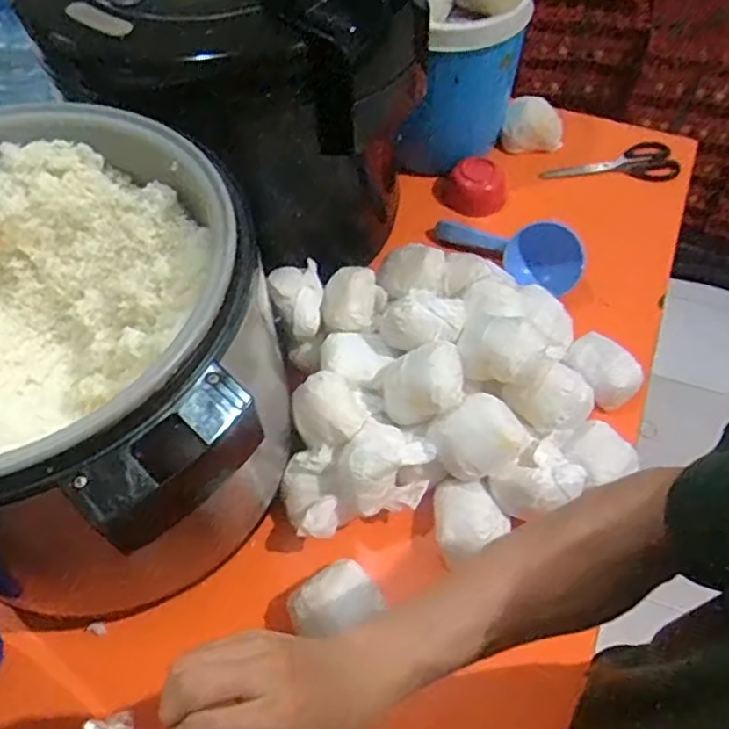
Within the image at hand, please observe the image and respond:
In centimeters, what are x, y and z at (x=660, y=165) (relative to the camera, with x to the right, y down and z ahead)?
(44.1, -29.6, 96.7)

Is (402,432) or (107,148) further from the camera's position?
(402,432)

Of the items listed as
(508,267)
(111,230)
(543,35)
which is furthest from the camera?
(543,35)

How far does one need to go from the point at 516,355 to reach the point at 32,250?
1.520 ft

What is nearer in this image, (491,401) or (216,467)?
(216,467)

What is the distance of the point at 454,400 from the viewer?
63.1 cm

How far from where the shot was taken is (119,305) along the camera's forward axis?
1.818 ft

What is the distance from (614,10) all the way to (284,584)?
152.6 centimetres

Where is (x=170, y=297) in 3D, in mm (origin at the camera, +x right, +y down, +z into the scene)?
(-154, -53, 516)

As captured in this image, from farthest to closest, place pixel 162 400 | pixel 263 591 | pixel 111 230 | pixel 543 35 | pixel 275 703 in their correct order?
pixel 543 35
pixel 263 591
pixel 111 230
pixel 162 400
pixel 275 703

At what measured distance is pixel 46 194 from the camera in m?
0.564

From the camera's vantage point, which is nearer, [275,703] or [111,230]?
[275,703]

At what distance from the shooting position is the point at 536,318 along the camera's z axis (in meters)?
0.738

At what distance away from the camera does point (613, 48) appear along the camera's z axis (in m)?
1.698

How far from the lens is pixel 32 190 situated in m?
0.563

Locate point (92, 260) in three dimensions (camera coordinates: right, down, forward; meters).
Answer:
(-0.241, -0.092, 0.577)

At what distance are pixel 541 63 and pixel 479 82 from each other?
96.8cm

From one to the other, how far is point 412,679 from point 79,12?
0.619 metres

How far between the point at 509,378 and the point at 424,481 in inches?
5.30

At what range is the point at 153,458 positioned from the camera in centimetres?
40.3

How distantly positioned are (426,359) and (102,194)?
331 mm

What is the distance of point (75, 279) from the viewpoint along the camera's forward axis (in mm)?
582

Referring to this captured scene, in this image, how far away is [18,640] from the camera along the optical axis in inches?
24.84
